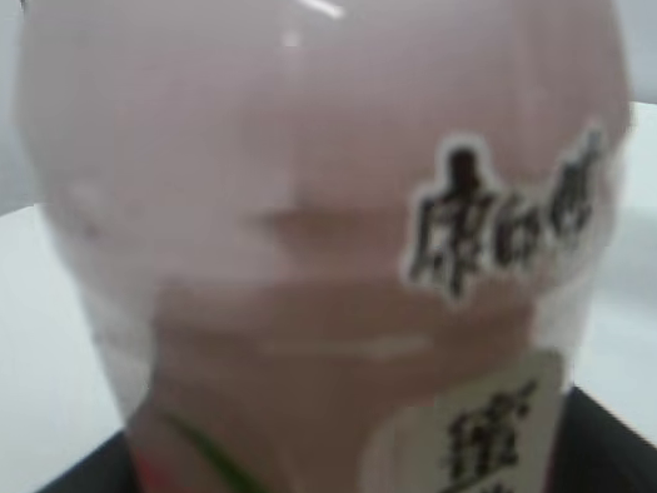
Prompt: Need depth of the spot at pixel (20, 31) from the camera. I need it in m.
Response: 0.470

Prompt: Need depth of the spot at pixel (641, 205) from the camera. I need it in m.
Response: 0.377

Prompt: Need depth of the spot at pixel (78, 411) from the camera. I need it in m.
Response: 0.250

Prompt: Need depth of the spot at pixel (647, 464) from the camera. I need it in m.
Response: 0.086

